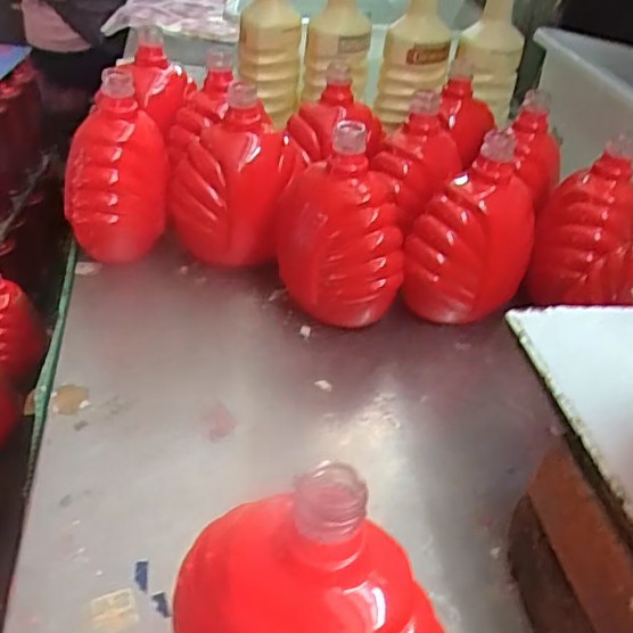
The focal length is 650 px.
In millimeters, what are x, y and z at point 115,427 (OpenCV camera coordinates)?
(-147, 81, 477)

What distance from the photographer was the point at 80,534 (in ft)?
1.31

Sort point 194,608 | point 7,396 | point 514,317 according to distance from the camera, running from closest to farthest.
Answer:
point 194,608 < point 514,317 < point 7,396

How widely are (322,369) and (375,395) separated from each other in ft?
0.16

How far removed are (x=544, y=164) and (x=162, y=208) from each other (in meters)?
0.38

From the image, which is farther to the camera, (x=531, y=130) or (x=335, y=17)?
(x=335, y=17)

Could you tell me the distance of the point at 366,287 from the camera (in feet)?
1.76

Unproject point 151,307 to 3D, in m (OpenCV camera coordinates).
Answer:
(-0.152, -0.008, 0.602)

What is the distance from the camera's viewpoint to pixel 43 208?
1.42 meters

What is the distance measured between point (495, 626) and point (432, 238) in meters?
0.31

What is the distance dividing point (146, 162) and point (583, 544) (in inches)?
18.84

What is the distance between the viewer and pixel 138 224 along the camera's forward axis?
618mm

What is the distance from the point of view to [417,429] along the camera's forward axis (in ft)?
1.64

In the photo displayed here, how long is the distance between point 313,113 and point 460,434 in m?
0.36

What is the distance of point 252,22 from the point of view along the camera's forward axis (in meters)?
0.70

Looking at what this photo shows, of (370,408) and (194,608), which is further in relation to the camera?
(370,408)

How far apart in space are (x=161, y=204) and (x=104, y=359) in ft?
0.56

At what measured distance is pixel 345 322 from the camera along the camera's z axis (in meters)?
0.58

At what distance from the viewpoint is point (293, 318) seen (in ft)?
1.96

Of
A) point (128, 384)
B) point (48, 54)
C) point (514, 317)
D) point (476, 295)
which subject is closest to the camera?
point (514, 317)

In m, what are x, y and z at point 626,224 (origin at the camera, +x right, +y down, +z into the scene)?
(0.265, -0.078, 0.559)

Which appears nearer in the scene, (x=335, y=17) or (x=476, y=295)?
(x=476, y=295)

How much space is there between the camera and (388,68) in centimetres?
75.2
